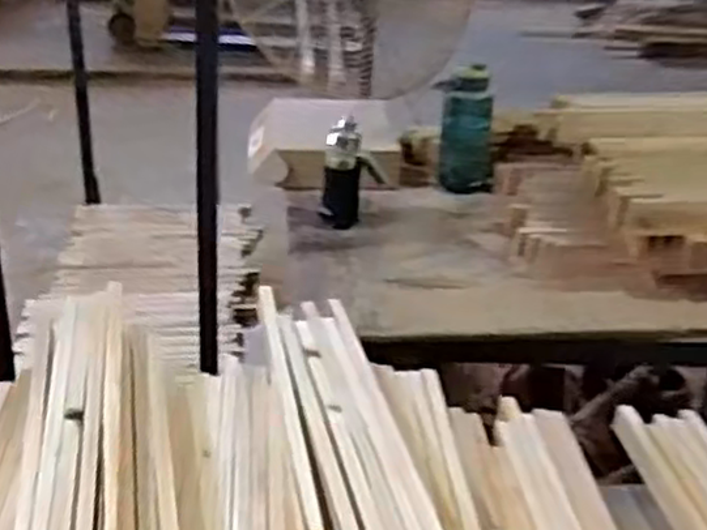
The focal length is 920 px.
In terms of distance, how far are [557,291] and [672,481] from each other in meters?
0.496

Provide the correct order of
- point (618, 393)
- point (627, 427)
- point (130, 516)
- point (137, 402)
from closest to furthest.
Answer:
point (130, 516) → point (137, 402) → point (627, 427) → point (618, 393)

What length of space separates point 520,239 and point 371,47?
0.975m

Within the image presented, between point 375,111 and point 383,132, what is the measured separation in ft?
0.189

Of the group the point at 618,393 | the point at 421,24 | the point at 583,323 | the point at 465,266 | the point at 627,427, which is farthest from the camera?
the point at 421,24

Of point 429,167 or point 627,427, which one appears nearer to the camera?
point 627,427

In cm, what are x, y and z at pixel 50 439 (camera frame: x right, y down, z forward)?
(-31.6, 18.2, 95.0)

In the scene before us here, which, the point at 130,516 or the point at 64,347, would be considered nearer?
the point at 130,516

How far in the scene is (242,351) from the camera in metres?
1.986

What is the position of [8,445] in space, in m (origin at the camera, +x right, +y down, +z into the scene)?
(-0.399, 0.209, 1.054)

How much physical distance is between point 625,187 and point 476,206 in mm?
335

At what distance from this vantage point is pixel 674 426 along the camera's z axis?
1.200 meters

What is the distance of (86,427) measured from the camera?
3.162 ft

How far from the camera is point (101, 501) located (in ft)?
2.867

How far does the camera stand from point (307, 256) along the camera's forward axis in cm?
161.1

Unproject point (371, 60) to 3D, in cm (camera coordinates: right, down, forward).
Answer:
(4.8, -53.6, 240.2)

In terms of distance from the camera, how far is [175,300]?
236.2 cm

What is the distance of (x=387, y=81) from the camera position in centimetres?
239.7

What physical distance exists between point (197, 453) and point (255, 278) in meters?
1.493

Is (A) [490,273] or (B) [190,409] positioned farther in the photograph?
(A) [490,273]

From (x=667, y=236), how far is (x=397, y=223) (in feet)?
1.664

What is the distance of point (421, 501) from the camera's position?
0.950 m

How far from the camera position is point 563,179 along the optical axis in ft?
5.727
